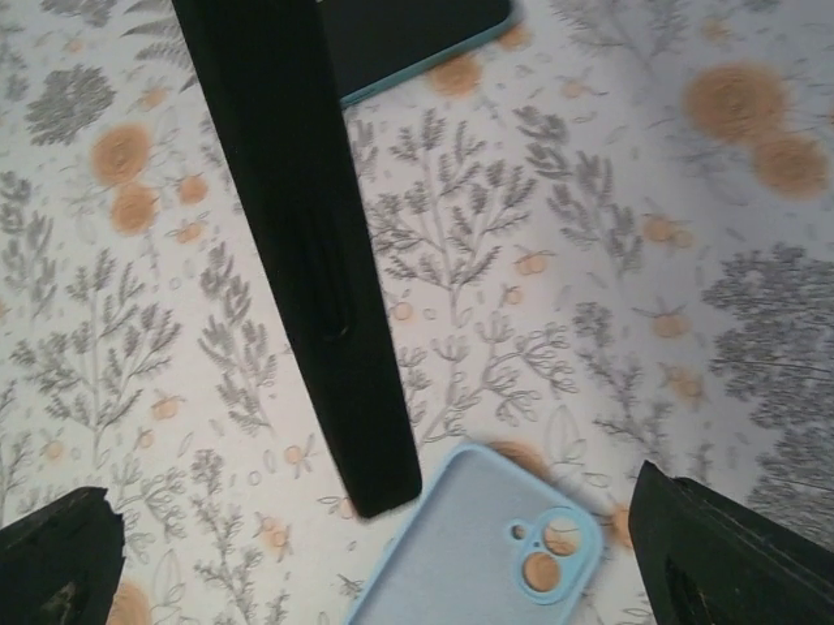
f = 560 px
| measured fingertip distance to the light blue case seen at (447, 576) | 17.8 cm |
